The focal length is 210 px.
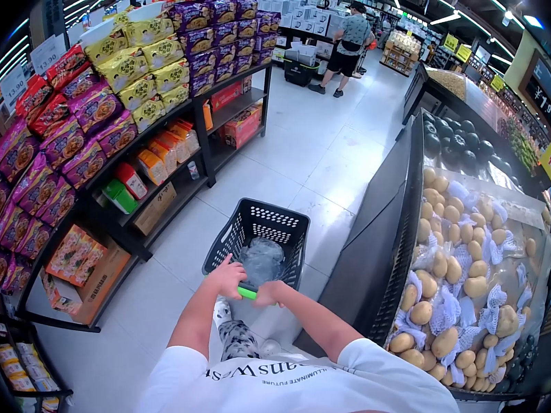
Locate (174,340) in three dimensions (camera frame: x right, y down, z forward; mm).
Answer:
(-166, 216, 265)

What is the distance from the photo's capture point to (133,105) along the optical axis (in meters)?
0.72

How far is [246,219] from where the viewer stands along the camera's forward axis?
1.21 m

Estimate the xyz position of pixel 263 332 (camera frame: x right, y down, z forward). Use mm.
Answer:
(-76, 807, 1189)

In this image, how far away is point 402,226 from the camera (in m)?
0.69

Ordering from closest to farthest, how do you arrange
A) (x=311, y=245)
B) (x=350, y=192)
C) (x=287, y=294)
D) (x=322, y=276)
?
(x=287, y=294), (x=322, y=276), (x=311, y=245), (x=350, y=192)

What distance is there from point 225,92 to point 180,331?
1599mm

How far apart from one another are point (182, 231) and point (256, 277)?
2.347 feet

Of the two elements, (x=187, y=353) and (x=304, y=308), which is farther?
(x=304, y=308)

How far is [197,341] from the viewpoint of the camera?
279 mm

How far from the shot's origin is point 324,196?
178.5cm

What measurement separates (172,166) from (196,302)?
3.320ft

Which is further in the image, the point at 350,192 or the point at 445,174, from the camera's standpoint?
the point at 350,192

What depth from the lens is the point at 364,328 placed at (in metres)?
0.54

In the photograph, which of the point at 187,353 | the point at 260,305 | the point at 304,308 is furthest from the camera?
the point at 260,305

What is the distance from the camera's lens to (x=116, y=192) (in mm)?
901

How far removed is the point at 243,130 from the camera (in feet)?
5.57

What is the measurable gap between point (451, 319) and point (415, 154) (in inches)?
32.35

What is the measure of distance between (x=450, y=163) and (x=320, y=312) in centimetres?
98.8

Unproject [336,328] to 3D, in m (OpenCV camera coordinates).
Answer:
(0.113, 0.224, 0.333)

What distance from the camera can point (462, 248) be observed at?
49.6cm

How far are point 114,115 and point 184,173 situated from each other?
0.92 meters

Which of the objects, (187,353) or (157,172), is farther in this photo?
(157,172)
